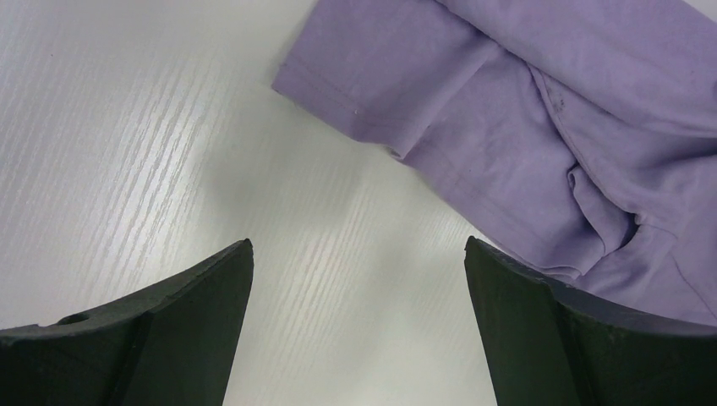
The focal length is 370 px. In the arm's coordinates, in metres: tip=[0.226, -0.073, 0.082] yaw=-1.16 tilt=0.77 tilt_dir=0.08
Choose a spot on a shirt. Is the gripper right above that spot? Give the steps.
Shirt: pixel (524, 127)
Where the gripper would land: (323, 216)
Offset right in the picture ~ 0.139 m
Offset up in the picture ~ 0.054 m
Picture right, in the arm's axes = (cos(yaw), sin(yaw)) = (cos(-1.16), sin(-1.16)) = (0.399, -0.917)
Picture up, in the arm's axes = (-sin(yaw), cos(yaw)) = (0.917, 0.399)
Move = offset right * picture right + offset up * picture up = 0.139 * (0.399, -0.917) + 0.054 * (0.917, 0.399) = (0.105, -0.106) m
Goal = tip + move = (0.226, -0.073) + (0.105, -0.106) = (0.331, -0.179) m
Distance to move = sqrt(0.105**2 + (-0.106)**2) = 0.149 m
Lined up (within 0.02 m)? 0.149 >= 0.02, so no
